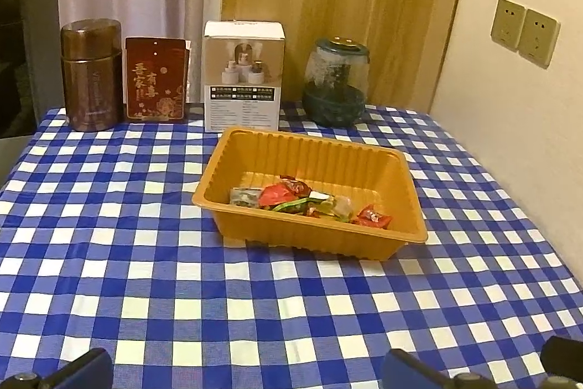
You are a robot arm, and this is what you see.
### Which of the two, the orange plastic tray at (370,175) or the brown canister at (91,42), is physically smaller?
the brown canister

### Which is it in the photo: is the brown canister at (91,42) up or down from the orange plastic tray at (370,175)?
up

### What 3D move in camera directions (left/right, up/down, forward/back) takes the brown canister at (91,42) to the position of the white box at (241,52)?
259 millimeters to the right; 28 millimeters down; 23 millimeters forward

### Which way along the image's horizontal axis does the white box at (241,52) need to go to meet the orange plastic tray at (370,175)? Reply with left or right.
right

